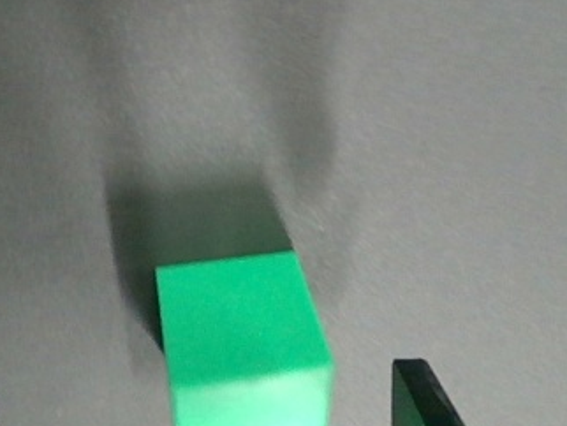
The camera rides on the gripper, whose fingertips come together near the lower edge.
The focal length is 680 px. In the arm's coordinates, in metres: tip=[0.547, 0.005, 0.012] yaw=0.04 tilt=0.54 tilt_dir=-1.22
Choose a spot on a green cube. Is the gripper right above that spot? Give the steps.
Green cube: at (240, 363)
Spot straight below the gripper: (195, 406)
Offset right in the image ≈ 0.010 m
Offset up in the image ≈ 0.027 m
Image right, in the arm's axes = (cos(yaw), sin(yaw)) = (cos(0.04), sin(0.04)) = (0.999, 0.040)
Image up, in the arm's axes = (-sin(yaw), cos(yaw)) = (-0.040, 0.999)
Move = offset right × image right + offset up × image up = 0.010 × (0.999, 0.040) + 0.027 × (-0.040, 0.999) = (0.009, 0.027) m
New position = tip + move = (0.547, 0.005) + (0.009, 0.027) = (0.556, 0.032) m
Length of the move = √(0.009² + 0.027²) = 0.028 m
Lined up (within 0.02 m)? 0.028 ≥ 0.02, so no
